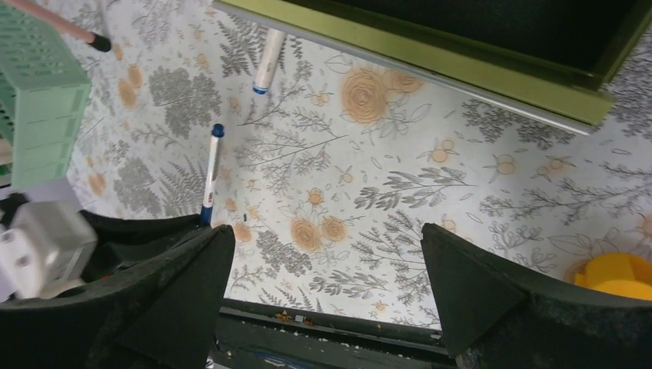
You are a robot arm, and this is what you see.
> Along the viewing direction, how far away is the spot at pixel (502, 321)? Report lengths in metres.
0.079 metres
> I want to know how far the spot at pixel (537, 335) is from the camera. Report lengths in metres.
0.066 metres
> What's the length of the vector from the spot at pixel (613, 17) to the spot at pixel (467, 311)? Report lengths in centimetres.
18.2 centimetres
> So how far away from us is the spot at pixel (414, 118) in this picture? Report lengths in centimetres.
25.9 centimetres
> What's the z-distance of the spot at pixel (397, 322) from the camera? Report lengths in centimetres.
35.0 centimetres
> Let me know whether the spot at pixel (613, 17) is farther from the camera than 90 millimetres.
Yes
